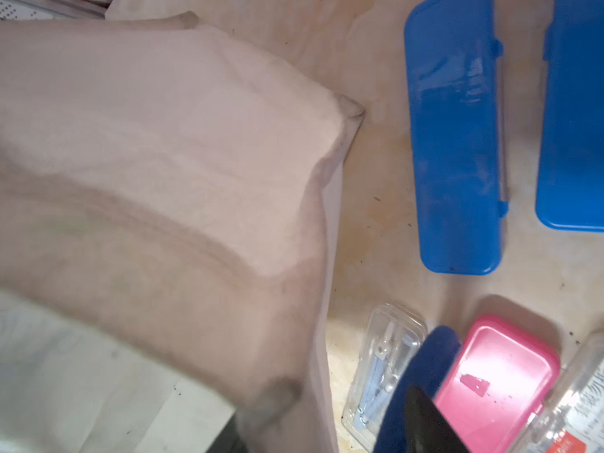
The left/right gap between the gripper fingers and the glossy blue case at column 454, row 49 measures 0.072 meters to the right.
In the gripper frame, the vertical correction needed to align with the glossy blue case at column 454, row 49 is 0.111 meters up.
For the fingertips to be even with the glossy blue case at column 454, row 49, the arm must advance 0.132 meters.
